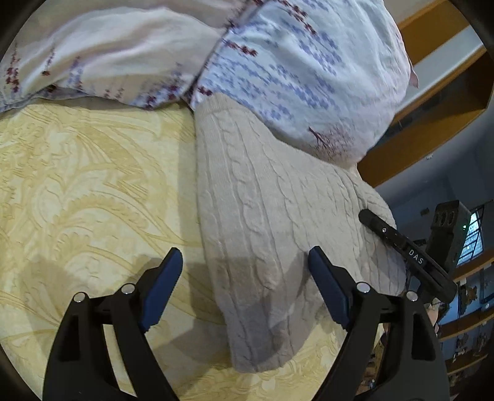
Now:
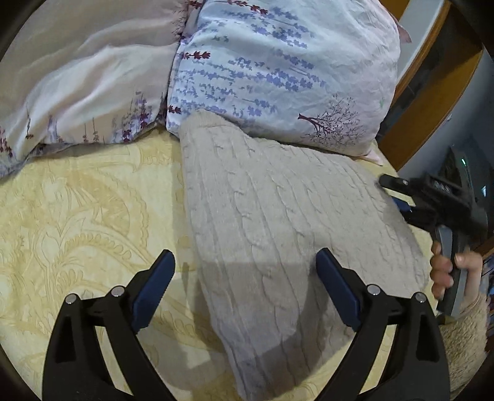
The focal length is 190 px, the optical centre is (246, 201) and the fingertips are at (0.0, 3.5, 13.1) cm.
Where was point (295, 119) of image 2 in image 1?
[305, 131]
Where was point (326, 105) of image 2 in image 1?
[332, 125]
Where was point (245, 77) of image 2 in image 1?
[279, 83]
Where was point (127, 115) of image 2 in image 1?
[159, 82]
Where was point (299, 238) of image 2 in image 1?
[294, 227]
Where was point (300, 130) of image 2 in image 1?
[305, 140]
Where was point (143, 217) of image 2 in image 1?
[162, 189]
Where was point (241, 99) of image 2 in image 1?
[269, 101]
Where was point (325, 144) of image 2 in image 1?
[320, 157]
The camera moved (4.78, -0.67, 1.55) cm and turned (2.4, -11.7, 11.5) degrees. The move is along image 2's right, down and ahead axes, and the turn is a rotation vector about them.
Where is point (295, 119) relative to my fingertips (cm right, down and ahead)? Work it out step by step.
Same point in image 1: (305, 131)
Lens distortion: small
Without the rotation = (305, 131) rotated by (-2.4, 11.7, -11.5) degrees = (333, 120)
Shift in x = 333 − 295 = 38 px
Pixels from centre = 333 − 246 = 87 px
Depth = (focal length × move right − pixels from centre × move ahead) / shift = (190 × 4.78 − 87 × 1.55) / 38 = (908.2 − 134.85) / 38 = 773.35 / 38 = 20.4 cm
Right of the camera ≈ 5.8 cm
Down from the camera ≈ -9.6 cm
From the fingertips = (right, down, depth) − fingertips = (5.8, -9.6, 20.4) − (0.0, 3.5, 13.1) = (5.8, -13.1, 7.3) cm
Between the fingers? no
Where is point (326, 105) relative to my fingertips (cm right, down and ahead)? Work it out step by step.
Same point in image 1: (332, 125)
Lens distortion: significant, but it mostly cancels in the depth
Without the rotation = (332, 125) rotated by (-2.4, 11.7, -11.5) degrees = (363, 105)
Shift in x = 363 − 326 = 37 px
Pixels from centre = 363 − 246 = 117 px
Depth = (focal length × move right − pixels from centre × move ahead) / shift = (190 × 4.78 − 117 × 1.55) / 37 = (908.2 − 181.35) / 37 = 726.85 / 37 = 19.6 cm
Right of the camera ≈ 9.7 cm
Down from the camera ≈ -11.7 cm
From the fingertips = (right, down, depth) − fingertips = (9.7, -11.7, 19.6) − (0.0, 3.5, 13.1) = (9.7, -15.2, 6.5) cm
Between the fingers? no
